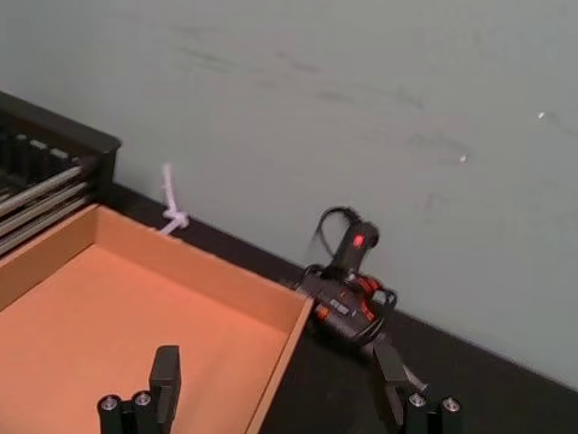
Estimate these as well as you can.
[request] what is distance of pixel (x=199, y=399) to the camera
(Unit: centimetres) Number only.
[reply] 30.5
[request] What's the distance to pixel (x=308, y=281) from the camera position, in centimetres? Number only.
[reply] 38.1
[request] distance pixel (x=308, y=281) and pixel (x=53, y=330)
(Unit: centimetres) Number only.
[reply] 19.0
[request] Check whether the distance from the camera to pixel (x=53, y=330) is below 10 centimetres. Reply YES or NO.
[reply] NO
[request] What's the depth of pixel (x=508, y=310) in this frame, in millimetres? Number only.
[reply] 430
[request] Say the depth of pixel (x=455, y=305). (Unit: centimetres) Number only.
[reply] 44.3
